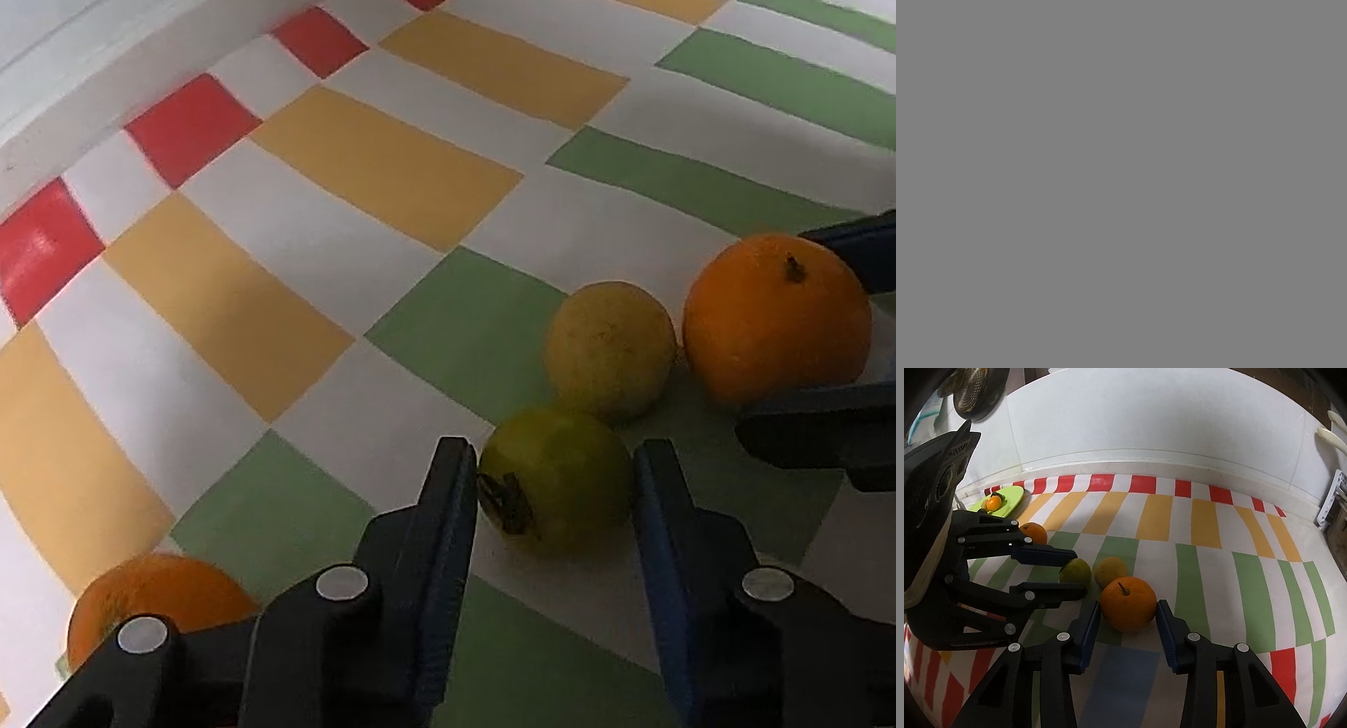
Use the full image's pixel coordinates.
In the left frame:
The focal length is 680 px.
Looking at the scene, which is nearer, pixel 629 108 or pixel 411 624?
pixel 411 624

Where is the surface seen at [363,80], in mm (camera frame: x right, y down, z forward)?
(-35, -108, 244)

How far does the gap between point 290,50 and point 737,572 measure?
25.8cm

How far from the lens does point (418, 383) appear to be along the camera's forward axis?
16.0 centimetres

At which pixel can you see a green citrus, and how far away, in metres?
(555, 491), 0.112 metres

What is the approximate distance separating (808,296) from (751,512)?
0.05 m

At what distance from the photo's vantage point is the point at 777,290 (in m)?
0.11

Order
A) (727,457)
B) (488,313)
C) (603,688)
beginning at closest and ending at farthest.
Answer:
(603,688) < (727,457) < (488,313)

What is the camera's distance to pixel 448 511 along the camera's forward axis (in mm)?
97

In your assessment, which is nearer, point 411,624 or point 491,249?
point 411,624

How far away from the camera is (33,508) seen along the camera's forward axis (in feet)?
0.52

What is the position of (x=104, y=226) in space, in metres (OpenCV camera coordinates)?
(-0.126, -0.045, 0.219)

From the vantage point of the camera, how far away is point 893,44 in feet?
0.69

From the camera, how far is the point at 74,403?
0.580ft

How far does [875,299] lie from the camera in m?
0.15

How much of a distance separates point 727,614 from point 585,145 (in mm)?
163

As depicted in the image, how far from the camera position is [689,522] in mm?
87

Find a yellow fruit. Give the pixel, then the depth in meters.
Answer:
(612, 349), 0.130 meters

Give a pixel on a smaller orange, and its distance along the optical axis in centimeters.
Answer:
(160, 600), 10.7 centimeters

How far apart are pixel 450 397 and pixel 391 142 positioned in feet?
0.34
